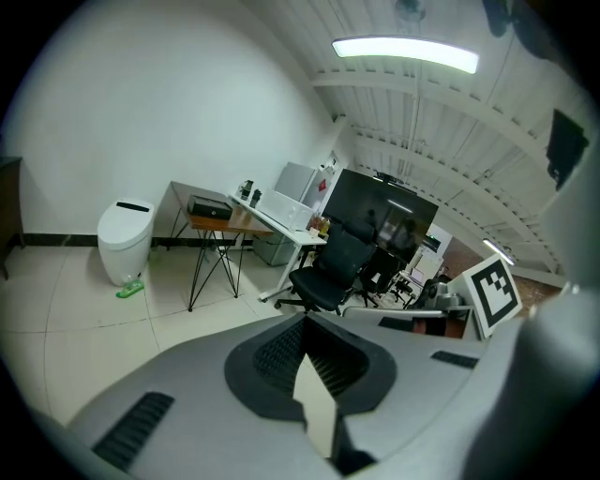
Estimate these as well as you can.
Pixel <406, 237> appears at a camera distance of 1322 mm.
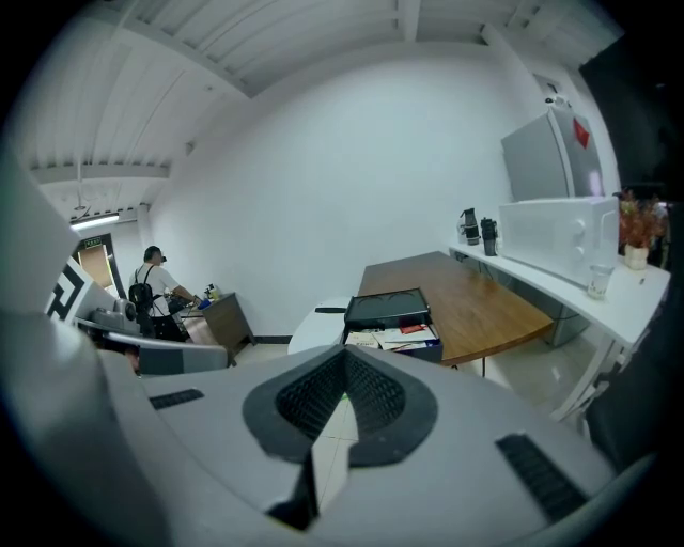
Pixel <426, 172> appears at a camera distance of 1003 mm.
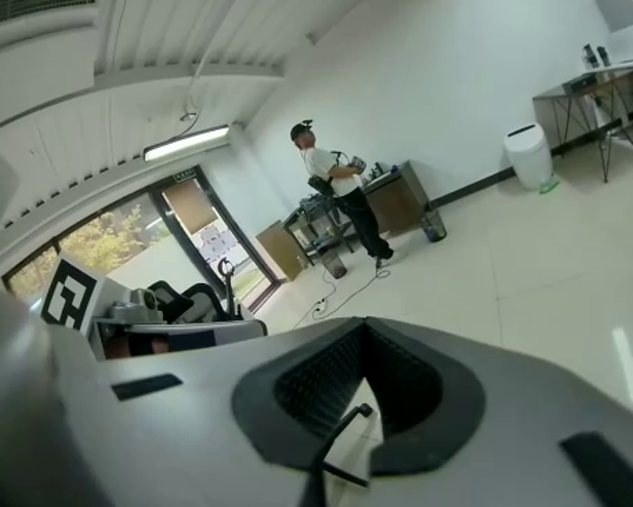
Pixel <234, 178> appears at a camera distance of 3621 mm.
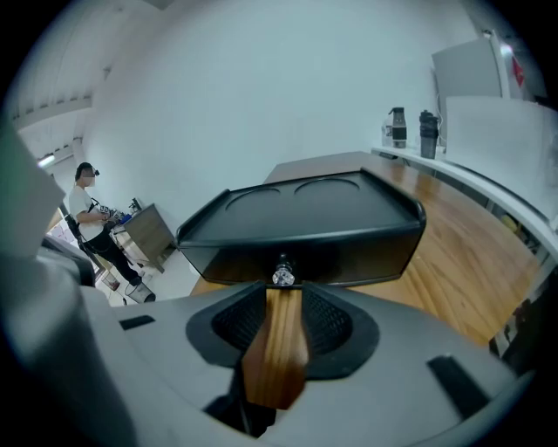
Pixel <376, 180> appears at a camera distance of 141 mm.
